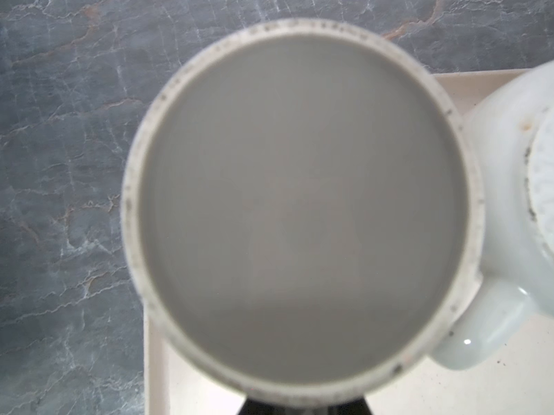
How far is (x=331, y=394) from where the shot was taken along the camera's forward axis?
0.04 meters

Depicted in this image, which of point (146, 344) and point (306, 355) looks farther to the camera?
point (146, 344)

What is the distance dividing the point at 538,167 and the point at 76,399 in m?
0.28

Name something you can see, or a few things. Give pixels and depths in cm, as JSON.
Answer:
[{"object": "inverted white mug", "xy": [541, 201], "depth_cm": 6.4}]

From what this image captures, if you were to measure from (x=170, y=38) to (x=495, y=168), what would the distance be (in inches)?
8.47

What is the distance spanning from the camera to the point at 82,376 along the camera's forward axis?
179mm

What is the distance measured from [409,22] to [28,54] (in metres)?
0.28

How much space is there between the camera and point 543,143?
0.06m

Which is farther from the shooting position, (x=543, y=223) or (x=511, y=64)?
(x=511, y=64)

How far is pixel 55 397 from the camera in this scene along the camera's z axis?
0.592 ft

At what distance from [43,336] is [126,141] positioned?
135 mm

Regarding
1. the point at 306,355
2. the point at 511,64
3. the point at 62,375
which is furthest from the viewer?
the point at 62,375

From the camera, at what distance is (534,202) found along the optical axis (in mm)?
64

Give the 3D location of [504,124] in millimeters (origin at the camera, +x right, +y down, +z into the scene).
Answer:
(77, -26, 70)

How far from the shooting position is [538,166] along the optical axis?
0.210ft

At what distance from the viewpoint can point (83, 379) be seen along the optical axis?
17.9 centimetres

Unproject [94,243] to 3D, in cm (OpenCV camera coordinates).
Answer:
(-12.6, 2.3, 18.2)

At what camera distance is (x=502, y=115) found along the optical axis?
2.80 inches
